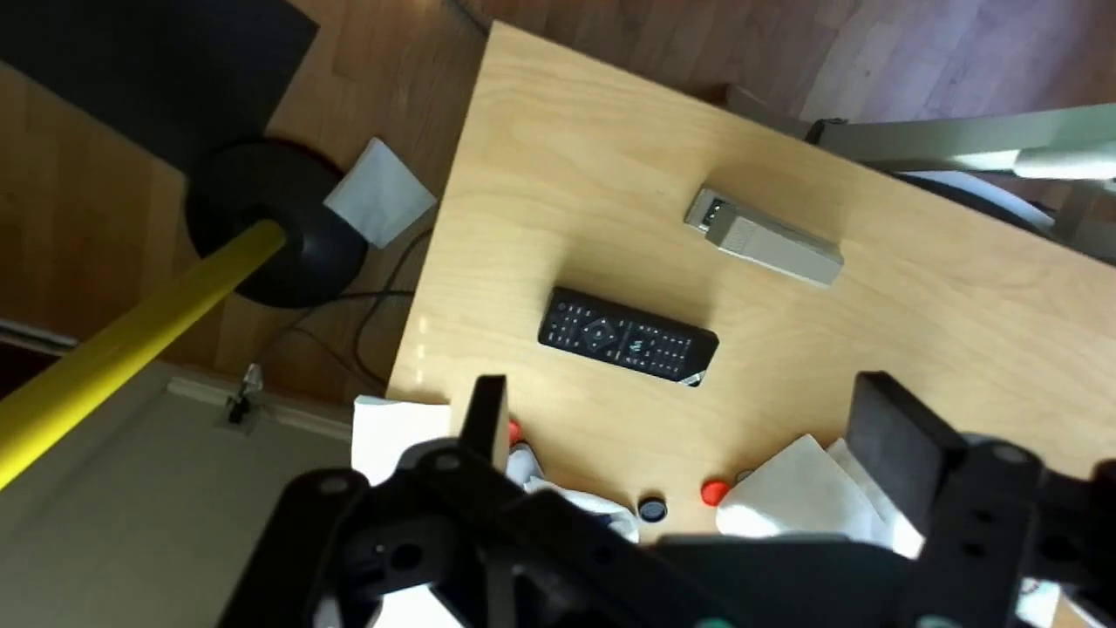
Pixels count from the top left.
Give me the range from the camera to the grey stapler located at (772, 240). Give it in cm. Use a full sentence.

In camera coordinates, the grey stapler located at (772, 240) has a depth of 51 cm.

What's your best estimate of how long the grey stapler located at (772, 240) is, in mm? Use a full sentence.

The estimate for the length of the grey stapler located at (772, 240) is 137 mm.

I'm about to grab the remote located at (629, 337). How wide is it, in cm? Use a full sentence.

A gripper closing on the remote located at (629, 337) needs an opening of about 6 cm.

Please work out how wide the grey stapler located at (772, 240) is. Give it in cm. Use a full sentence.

In reality, the grey stapler located at (772, 240) is 4 cm wide.

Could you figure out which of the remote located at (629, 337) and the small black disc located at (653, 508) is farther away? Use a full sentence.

Measured from the camera, the farther of the remote located at (629, 337) and the small black disc located at (653, 508) is the small black disc.

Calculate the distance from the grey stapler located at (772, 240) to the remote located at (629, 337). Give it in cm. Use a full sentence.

The grey stapler located at (772, 240) and the remote located at (629, 337) sit about 15 cm from each other.

